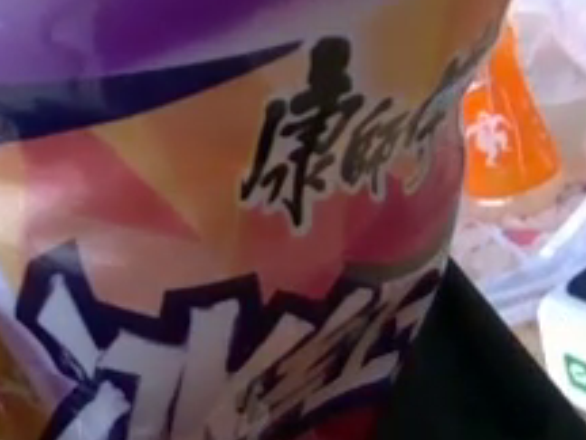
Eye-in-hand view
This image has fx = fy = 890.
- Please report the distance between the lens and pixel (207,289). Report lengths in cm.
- Around 7.2 centimetres.
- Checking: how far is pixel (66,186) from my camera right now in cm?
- Looks like 6.5 centimetres.
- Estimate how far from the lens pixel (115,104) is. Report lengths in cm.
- Around 6.2 centimetres.
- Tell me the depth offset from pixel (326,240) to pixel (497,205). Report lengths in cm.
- 60.8 centimetres more distance.
